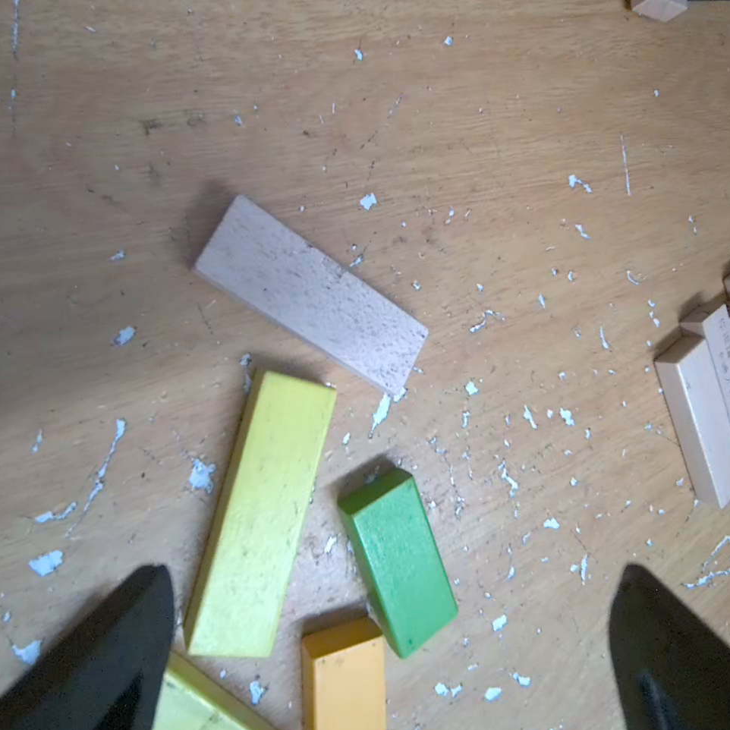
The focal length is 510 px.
> How broad is the yellow block at pixel (238, 596) in millimetres? Roughly is fine.
31 mm
> Tell me the width of the speckled pale block at pixel (259, 261) in the real world. In millimetres, please. Roughly is fine.
29 mm
> Actual length of the speckled pale block at pixel (259, 261), please. In millimetres, please. Roughly is fine.
89 mm
> Am I right that the green block at pixel (385, 517) is wider than 68 mm?
no
> length the green block at pixel (385, 517) please
In millimetres, please. Roughly is fine.
63 mm
